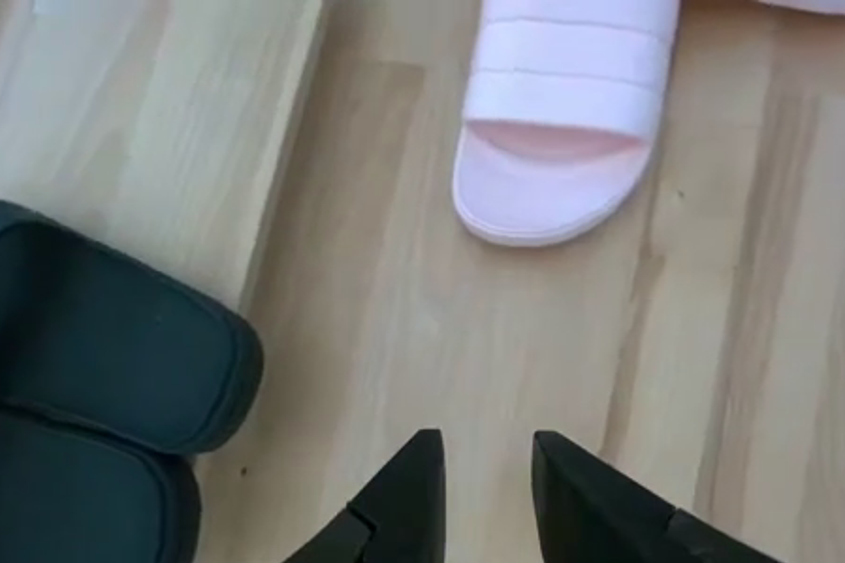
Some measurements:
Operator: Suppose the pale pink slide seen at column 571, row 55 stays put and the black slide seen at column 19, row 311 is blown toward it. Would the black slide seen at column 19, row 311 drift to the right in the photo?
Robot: yes
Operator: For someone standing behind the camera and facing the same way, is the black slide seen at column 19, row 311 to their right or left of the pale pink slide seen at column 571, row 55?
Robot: left
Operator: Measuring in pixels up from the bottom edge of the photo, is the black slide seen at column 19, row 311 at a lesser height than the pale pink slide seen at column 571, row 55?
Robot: yes
